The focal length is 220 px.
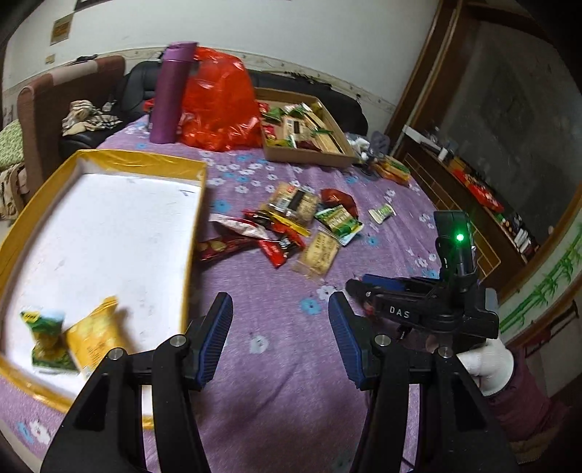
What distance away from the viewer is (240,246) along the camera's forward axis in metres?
0.251

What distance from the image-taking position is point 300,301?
0.233m

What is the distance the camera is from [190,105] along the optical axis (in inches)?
14.96

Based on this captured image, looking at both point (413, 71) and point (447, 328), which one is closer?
point (447, 328)

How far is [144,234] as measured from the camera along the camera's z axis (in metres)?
0.223

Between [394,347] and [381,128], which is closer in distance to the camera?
[394,347]

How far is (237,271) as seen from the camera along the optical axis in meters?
0.236

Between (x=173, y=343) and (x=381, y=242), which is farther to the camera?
(x=381, y=242)

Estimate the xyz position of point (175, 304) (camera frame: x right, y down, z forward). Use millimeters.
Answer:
(-96, 60, 184)

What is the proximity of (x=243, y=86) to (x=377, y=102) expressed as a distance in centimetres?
171.6

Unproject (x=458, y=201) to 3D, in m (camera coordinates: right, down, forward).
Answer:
(0.882, -0.186, 0.839)

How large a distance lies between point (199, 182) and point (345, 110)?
1512mm

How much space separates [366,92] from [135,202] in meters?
1.923

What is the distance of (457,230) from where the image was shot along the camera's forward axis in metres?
0.137

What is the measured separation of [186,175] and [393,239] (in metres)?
0.357

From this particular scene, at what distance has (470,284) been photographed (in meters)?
0.126

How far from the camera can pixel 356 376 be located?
0.062 m

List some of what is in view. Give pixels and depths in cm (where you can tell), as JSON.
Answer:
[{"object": "green packet", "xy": [47, 338]}, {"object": "red plastic bag", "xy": [218, 106], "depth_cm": 37.3}, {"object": "purple flask", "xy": [170, 95], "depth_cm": 32.3}, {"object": "yellow packet", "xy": [95, 336]}, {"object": "gold-rimmed white tray", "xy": [108, 163], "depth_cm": 25.3}, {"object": "cardboard box", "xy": [309, 155], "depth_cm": 43.1}]
